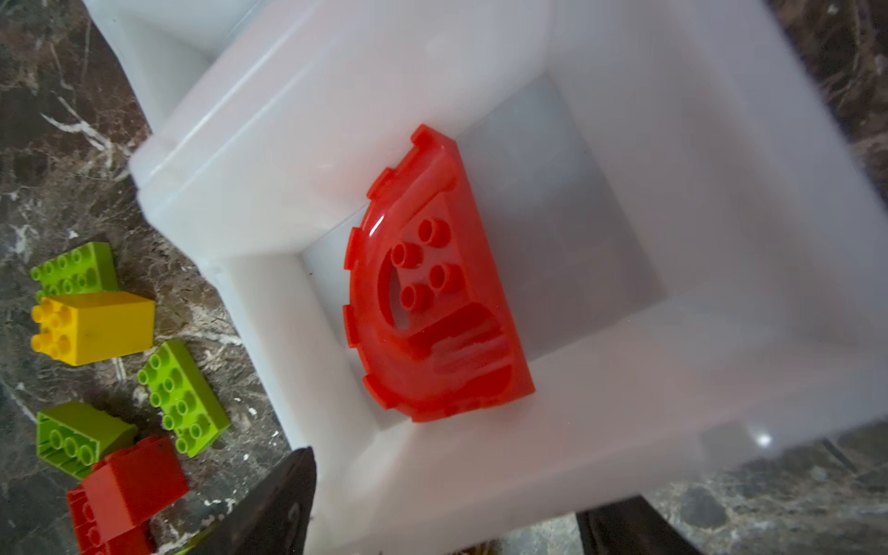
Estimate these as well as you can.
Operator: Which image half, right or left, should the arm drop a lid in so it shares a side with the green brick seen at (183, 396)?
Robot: Left.
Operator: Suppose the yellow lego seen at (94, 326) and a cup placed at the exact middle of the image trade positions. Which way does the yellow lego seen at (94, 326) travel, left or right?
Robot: Right.
